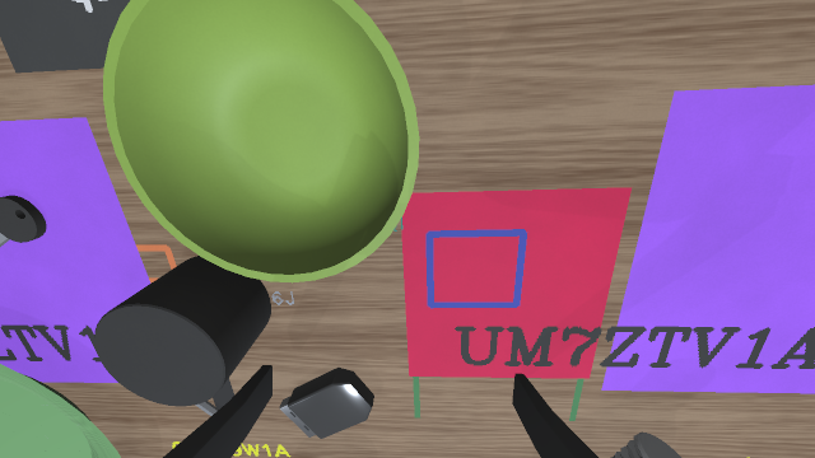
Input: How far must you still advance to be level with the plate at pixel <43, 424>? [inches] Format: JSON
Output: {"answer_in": 1.3}
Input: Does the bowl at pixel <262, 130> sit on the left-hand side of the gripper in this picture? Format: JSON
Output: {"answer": true}
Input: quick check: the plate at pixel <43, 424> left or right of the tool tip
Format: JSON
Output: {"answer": "left"}
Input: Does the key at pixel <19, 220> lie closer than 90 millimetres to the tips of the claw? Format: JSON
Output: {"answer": false}
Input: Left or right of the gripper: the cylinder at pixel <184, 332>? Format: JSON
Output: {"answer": "left"}
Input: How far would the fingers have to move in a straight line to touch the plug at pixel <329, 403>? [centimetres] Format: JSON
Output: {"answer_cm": 3.4}
